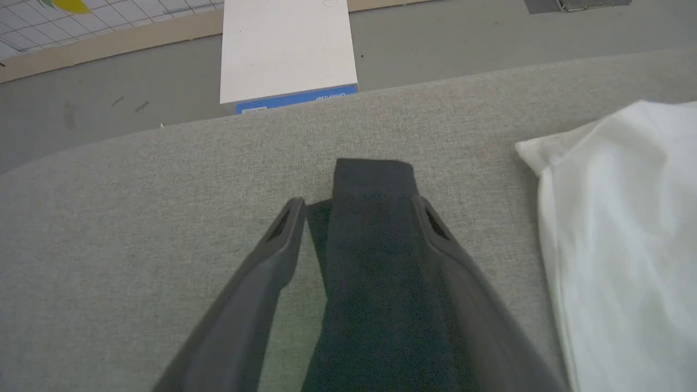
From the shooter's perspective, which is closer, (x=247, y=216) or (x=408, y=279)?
(x=408, y=279)

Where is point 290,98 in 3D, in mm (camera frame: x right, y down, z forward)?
(-89, -140, 423)

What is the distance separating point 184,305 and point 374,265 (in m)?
0.098

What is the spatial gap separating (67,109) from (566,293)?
3.313 ft

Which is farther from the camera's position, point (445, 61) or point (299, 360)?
point (445, 61)

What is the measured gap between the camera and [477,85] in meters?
0.158

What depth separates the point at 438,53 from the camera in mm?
580

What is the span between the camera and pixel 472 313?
0.213 feet

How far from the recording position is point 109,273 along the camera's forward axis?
0.143 meters

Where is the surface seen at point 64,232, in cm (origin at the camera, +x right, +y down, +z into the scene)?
(-17.5, 2.9, 15.7)

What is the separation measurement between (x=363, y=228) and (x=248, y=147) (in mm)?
86

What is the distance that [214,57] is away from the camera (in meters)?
0.633

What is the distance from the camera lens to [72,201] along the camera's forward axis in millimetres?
164

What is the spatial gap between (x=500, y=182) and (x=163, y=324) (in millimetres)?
184

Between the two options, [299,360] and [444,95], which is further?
[444,95]

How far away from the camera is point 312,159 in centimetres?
15.1

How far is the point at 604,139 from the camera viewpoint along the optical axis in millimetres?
107

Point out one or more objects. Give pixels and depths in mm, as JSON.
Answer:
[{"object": "white box", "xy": [286, 49], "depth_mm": 438}]
